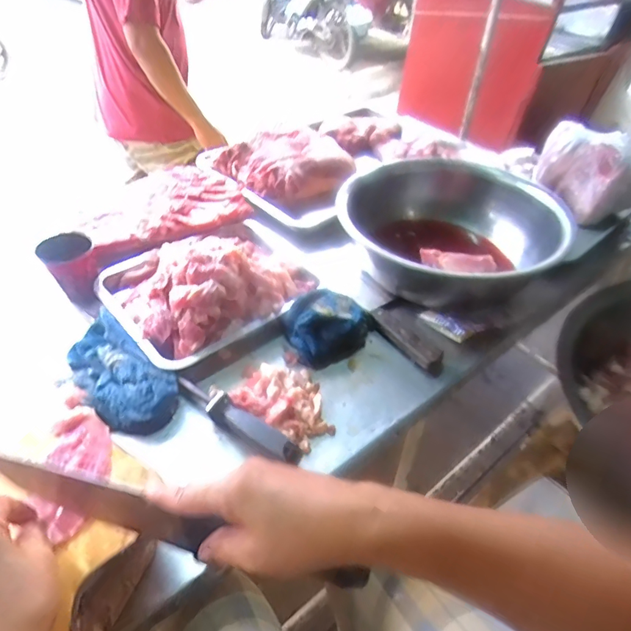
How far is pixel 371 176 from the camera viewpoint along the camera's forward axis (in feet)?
2.803

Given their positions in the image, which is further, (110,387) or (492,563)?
(110,387)

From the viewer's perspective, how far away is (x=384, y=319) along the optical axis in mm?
720

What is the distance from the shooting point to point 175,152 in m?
1.440

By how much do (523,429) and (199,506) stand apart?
1.220 meters

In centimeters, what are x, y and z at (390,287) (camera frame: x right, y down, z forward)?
(12.2, -4.6, 76.0)

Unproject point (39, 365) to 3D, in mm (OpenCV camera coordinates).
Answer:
(-447, 82, 754)

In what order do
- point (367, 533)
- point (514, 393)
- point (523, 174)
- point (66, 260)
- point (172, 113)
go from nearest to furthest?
point (367, 533)
point (66, 260)
point (523, 174)
point (172, 113)
point (514, 393)

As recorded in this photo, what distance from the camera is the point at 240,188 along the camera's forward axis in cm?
98.9

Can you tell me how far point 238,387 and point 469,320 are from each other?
1.175 ft

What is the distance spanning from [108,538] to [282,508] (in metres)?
0.186

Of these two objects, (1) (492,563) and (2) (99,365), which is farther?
(2) (99,365)

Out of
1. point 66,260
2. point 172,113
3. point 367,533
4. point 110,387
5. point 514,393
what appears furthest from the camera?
point 514,393

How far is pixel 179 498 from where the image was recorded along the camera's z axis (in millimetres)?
319

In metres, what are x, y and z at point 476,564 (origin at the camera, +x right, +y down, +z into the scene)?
(0.102, 0.157, 0.293)

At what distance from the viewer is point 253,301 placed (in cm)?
68.5

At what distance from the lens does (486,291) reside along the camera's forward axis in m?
0.692

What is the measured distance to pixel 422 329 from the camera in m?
0.728

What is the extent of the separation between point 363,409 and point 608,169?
0.715m

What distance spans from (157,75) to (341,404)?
1.074m

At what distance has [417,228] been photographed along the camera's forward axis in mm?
908

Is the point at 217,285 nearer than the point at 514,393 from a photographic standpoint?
Yes

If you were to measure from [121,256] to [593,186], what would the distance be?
90.3cm
